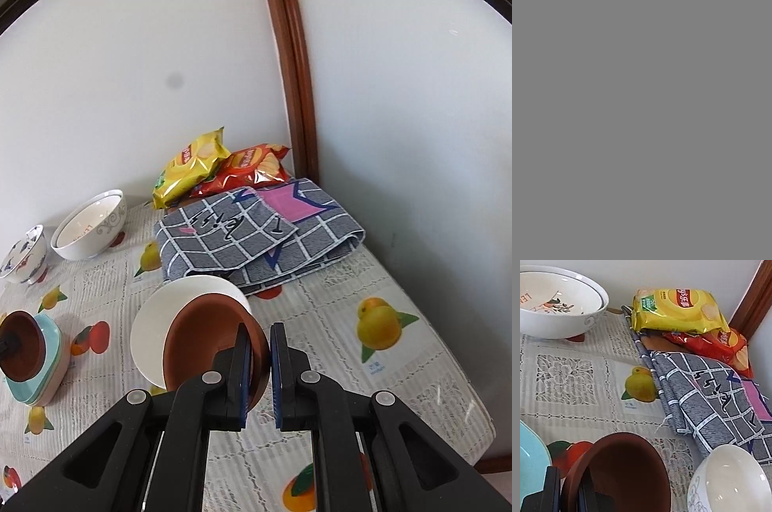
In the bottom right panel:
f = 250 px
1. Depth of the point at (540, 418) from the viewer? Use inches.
10.1 inches, roughly.
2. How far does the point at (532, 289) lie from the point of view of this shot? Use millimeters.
Maybe 394 millimeters.
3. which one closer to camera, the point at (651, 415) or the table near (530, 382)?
The nearer one is the table near (530, 382).
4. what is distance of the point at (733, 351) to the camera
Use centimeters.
Roughly 48.0 centimeters from the viewpoint.
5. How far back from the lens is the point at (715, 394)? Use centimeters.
39.0 centimeters, roughly.
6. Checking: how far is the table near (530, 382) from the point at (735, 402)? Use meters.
~0.328 meters
